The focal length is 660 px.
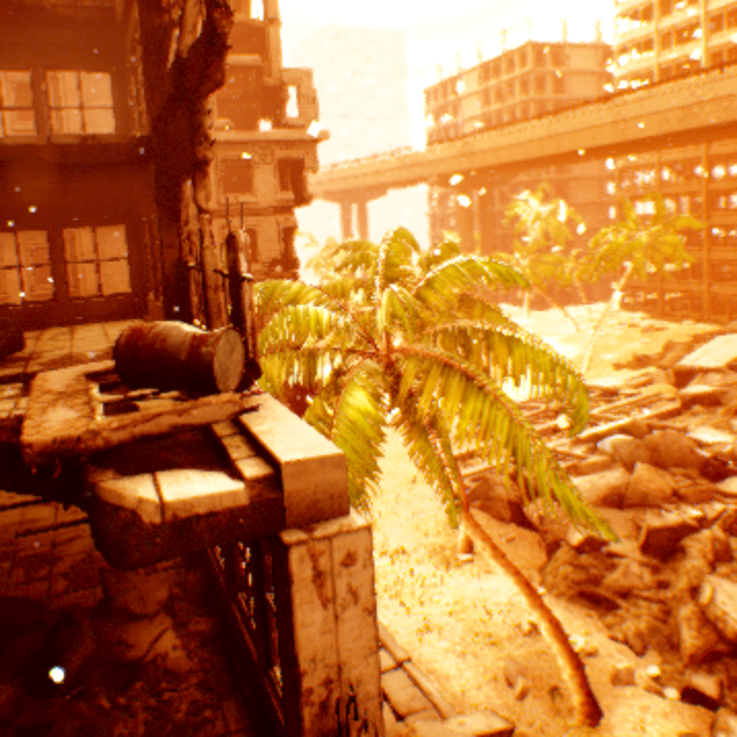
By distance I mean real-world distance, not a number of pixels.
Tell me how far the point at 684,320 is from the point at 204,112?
212 ft

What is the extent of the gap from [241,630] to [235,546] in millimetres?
857

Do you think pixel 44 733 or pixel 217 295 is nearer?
pixel 44 733

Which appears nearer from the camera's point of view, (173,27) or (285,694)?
(285,694)

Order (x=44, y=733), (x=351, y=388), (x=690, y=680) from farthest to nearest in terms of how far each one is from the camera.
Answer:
(x=690, y=680) > (x=351, y=388) > (x=44, y=733)

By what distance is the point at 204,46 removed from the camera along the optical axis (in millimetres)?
5364

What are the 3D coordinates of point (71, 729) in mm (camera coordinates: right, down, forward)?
(-2607, 3085, 5881)

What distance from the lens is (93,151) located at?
7918 mm

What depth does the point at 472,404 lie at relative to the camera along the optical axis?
12646 millimetres

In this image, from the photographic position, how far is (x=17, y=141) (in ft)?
24.7

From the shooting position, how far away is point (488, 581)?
70.0 ft

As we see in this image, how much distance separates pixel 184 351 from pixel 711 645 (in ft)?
54.9

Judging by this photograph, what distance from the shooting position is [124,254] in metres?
25.1

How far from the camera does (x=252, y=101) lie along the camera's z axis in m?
33.2

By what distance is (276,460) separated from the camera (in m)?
4.48

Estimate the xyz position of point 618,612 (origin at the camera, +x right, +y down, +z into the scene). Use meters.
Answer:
(6.47, 6.27, 19.00)

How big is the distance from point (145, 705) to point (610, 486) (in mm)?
22353

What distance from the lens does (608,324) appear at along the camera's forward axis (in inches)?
2582

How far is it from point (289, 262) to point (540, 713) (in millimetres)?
22279

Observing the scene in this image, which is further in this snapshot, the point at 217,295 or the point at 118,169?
the point at 118,169

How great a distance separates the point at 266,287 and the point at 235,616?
28.3ft

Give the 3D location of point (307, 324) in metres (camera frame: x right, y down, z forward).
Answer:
(-1.27, -0.95, 13.10)

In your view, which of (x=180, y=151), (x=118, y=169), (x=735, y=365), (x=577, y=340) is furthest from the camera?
(x=577, y=340)
